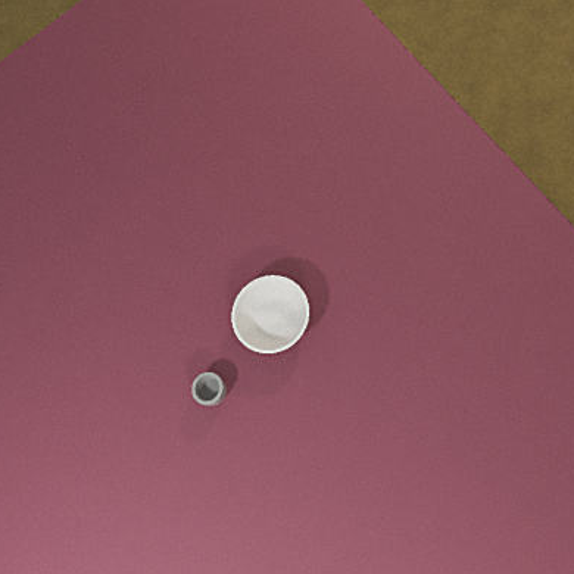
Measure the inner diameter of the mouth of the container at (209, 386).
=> approximately 2.6 cm
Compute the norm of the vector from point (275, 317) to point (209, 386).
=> approximately 10.0 cm
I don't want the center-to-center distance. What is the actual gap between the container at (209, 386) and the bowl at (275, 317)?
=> approximately 4.2 cm
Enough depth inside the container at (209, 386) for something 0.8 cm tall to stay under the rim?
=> yep
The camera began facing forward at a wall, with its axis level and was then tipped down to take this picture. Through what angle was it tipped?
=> approximately 69°
